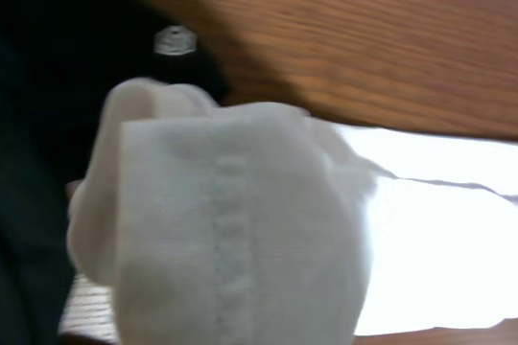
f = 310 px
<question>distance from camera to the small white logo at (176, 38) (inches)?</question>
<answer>6.7in</answer>
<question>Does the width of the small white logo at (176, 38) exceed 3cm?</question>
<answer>no</answer>
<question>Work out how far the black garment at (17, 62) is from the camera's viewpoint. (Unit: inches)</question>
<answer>5.5in</answer>
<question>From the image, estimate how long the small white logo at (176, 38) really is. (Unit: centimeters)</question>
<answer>2.2cm</answer>
